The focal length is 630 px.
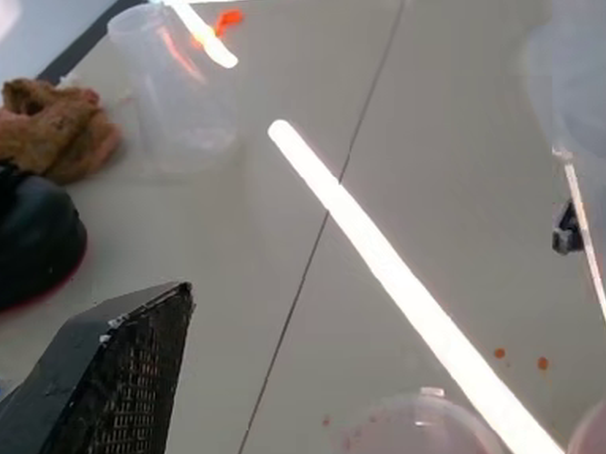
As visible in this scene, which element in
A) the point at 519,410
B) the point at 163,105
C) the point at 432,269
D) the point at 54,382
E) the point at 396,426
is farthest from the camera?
the point at 163,105

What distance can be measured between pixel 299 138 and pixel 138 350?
52.9 cm

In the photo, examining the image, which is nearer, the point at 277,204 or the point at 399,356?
the point at 399,356

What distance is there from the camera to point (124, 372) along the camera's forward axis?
0.074 m

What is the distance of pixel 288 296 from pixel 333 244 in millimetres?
57

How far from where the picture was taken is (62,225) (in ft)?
1.671

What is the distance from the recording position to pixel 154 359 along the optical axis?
0.278ft

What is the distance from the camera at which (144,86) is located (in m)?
0.555

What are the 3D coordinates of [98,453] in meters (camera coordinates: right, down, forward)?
(-0.022, 0.024, 0.068)

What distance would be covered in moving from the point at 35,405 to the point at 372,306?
37.0cm

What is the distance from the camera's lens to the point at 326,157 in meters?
0.565

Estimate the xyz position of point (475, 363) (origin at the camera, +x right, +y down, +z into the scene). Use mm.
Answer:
(104, 82, 368)

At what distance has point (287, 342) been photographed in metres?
0.423

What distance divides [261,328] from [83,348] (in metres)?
0.372

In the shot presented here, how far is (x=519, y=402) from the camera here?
13.37 inches

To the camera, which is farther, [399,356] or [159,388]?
[399,356]

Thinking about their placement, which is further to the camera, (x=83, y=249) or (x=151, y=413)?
(x=83, y=249)

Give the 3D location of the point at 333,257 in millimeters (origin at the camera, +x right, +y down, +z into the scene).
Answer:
(23, 23, 471)

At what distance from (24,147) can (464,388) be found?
453 mm

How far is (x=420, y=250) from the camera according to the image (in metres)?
0.450

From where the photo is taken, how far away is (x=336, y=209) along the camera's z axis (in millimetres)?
510

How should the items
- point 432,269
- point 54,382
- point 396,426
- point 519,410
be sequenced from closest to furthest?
point 54,382, point 396,426, point 519,410, point 432,269

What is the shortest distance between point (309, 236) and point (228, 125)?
0.555ft
